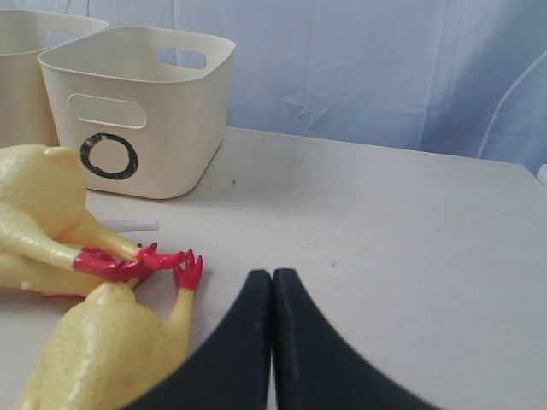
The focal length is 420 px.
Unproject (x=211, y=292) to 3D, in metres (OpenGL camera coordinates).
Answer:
(-0.054, -0.094, -0.377)

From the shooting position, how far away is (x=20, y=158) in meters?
0.307

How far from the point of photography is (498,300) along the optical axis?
1.339 ft

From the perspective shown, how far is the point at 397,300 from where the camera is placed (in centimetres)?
39.4

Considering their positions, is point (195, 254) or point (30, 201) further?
point (195, 254)

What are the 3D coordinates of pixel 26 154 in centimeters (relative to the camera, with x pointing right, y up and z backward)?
(-17.8, 2.4, -30.9)

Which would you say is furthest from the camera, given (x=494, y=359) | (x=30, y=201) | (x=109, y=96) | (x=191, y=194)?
(x=191, y=194)

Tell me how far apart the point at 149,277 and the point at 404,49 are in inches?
22.60

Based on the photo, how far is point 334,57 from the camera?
29.33 inches

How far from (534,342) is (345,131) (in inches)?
20.39

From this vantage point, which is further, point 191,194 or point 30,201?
point 191,194

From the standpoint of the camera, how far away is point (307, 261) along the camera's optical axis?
1.403 feet

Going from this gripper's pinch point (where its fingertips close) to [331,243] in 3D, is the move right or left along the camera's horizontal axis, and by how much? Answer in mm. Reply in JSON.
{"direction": "right", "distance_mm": 65}

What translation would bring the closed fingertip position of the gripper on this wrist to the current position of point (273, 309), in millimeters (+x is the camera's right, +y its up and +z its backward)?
(1, 5, 26)

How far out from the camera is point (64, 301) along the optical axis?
0.353 meters

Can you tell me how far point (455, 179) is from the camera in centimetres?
62.0

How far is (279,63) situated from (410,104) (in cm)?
25.2

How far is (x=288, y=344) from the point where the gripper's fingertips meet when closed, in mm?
41

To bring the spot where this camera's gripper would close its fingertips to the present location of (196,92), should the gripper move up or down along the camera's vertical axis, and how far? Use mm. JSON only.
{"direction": "up", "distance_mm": 130}

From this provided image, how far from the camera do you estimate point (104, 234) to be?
359 mm

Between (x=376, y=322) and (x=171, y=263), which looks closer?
(x=171, y=263)

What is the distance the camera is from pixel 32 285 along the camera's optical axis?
12.26 inches

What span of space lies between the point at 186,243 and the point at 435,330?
0.811 ft

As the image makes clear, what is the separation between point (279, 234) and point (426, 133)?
46.9cm

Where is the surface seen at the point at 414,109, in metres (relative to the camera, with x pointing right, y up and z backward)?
(0.263, 0.143, -0.778)

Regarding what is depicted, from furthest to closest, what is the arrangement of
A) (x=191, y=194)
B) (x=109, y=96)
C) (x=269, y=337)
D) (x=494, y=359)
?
(x=191, y=194) > (x=109, y=96) > (x=494, y=359) > (x=269, y=337)
